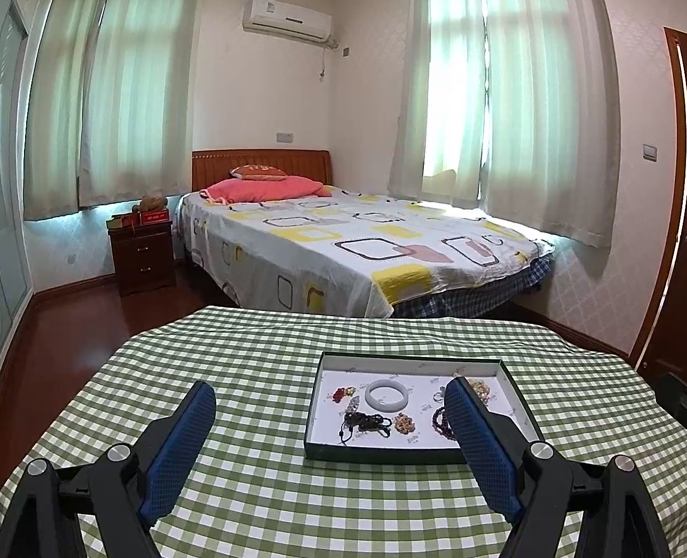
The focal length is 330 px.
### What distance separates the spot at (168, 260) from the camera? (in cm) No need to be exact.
Somewhere near 206 cm.

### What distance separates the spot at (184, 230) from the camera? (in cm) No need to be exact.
Somewhere near 210 cm.

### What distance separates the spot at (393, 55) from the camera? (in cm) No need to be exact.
Somewhere near 224 cm.

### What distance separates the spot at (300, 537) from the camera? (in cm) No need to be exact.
Somewhere near 26 cm.

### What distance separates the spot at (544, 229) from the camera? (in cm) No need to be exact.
Somewhere near 159 cm.

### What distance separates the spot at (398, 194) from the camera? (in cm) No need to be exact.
Somewhere near 243 cm.

